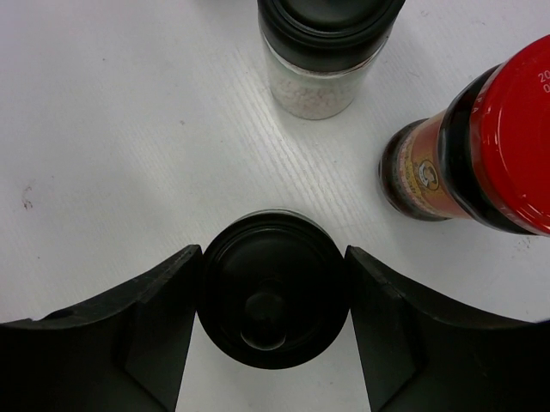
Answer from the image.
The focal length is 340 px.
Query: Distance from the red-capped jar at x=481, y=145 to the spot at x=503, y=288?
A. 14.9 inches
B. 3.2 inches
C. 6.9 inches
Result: C. 6.9 inches
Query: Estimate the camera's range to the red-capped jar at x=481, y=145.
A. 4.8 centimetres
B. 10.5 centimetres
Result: B. 10.5 centimetres
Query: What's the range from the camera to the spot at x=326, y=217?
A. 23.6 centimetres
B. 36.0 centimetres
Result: A. 23.6 centimetres
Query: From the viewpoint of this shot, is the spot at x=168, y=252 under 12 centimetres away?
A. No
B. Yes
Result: A. No
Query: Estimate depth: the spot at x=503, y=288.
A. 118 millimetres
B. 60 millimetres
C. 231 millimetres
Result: C. 231 millimetres
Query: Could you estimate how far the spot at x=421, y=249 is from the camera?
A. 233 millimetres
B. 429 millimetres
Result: A. 233 millimetres
